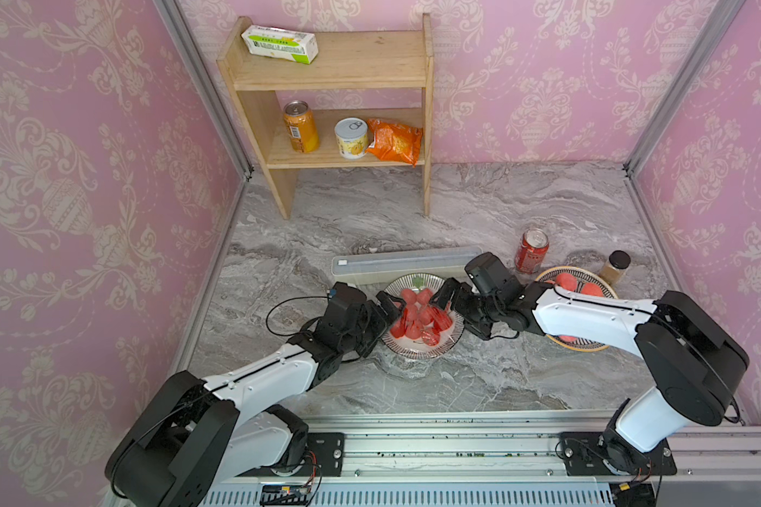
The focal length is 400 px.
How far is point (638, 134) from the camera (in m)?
1.177
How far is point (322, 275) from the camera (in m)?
0.999
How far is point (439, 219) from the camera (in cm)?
110.5
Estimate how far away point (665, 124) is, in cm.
110.8
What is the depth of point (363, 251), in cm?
104.0
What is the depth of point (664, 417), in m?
0.544
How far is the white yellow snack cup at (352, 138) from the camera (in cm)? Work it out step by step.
Edge pixels: (352, 116), (352, 160)
True span ≈ 10.3 cm
Apparent span = 160 - 116 = 44 px
Depth = focal length · true span / apparent span = 400 · 10.3 / 44 = 93.6 cm
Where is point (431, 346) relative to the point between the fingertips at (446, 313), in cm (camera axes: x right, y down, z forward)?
-3.4, 6.0, -3.8
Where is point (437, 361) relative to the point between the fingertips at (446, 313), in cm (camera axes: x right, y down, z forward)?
-2.1, 9.5, -2.9
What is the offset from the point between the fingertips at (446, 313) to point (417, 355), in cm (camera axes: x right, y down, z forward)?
-6.2, 7.5, -4.6
